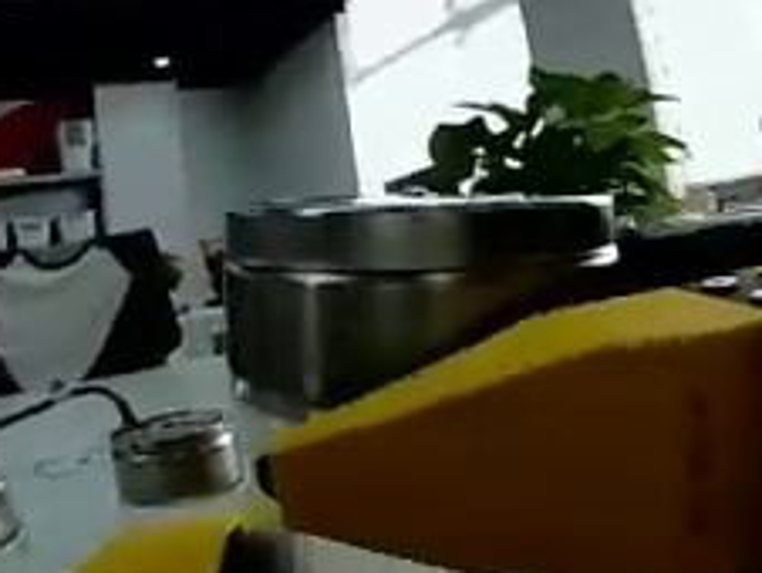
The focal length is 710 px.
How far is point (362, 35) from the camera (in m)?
4.381
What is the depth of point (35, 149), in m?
4.607
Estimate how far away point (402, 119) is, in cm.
411.2
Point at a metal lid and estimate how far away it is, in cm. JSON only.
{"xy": [379, 230], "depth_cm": 7.9}
